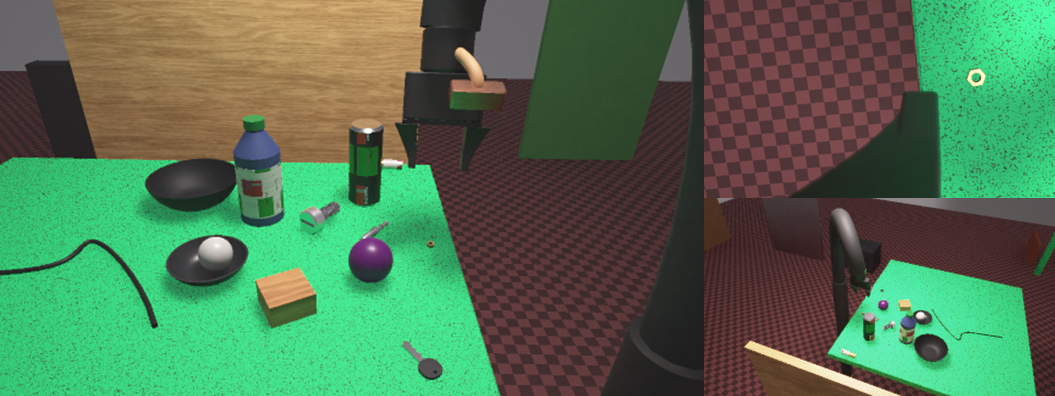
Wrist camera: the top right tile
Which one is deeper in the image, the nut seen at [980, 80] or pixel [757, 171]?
pixel [757, 171]
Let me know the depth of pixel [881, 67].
112.9 centimetres
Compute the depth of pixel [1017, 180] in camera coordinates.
22.1 centimetres
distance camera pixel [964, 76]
21.1 centimetres
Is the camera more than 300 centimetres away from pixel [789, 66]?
no
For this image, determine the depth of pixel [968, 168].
22.4 centimetres
